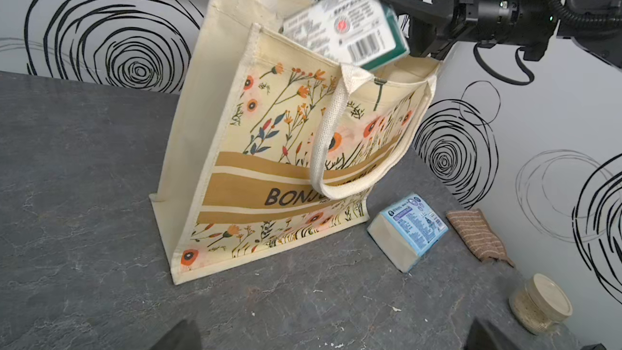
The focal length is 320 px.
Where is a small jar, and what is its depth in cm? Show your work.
Pixel: (540, 303)
Edge pixels: (519, 321), (560, 288)
Span in pixels = sqrt((560 - 519)**2 + (321 - 288)**2) = 53 px
Actual span ~ 9.6 cm
Depth = focal length * actual span / span in pixels = 320 * 9.6 / 53 = 58.0 cm
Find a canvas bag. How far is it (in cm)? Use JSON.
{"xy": [292, 128], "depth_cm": 32.9}
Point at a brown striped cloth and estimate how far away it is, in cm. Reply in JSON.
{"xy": [486, 246], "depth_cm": 72.5}
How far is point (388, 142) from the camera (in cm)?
43.6
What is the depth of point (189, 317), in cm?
36.7
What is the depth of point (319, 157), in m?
0.330
